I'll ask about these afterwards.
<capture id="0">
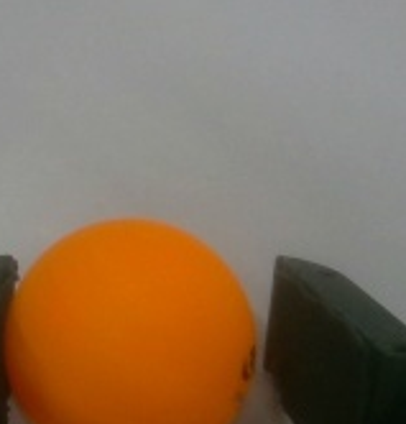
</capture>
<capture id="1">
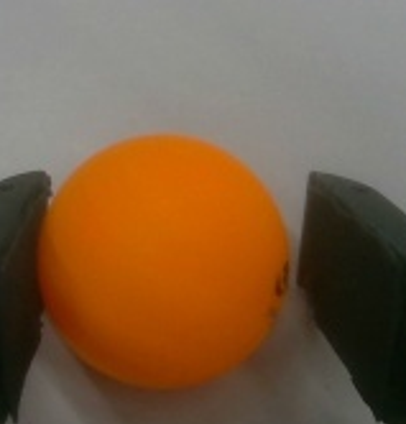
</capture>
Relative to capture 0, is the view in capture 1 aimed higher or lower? lower
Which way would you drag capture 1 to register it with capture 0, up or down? down
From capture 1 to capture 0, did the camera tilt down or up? up
